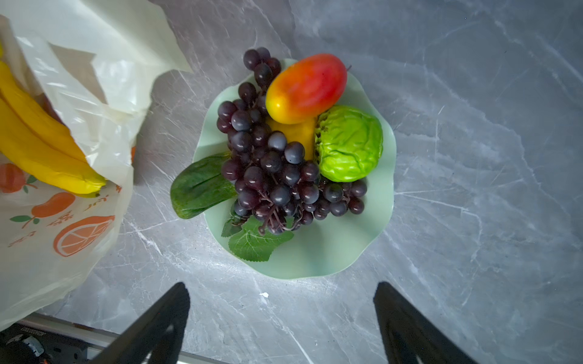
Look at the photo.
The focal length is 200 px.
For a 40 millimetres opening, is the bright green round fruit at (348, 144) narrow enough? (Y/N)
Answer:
N
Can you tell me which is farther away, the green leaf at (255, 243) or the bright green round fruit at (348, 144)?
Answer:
My answer is the green leaf.
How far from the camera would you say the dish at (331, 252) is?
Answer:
About 248 millimetres.
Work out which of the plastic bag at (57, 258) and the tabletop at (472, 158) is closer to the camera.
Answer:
I'd say the plastic bag.
